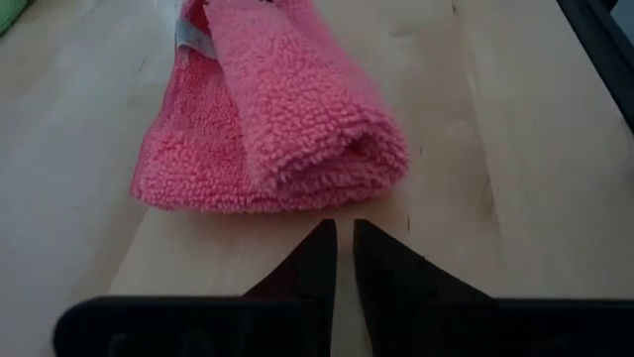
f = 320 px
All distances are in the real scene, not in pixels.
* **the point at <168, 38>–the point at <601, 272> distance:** 25.5 centimeters.
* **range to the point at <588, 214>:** 11.0 centimeters.
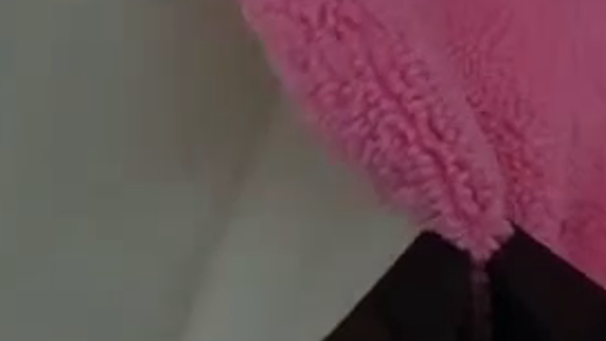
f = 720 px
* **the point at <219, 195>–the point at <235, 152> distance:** 0.9 centimeters.
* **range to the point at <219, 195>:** 15.2 centimeters.
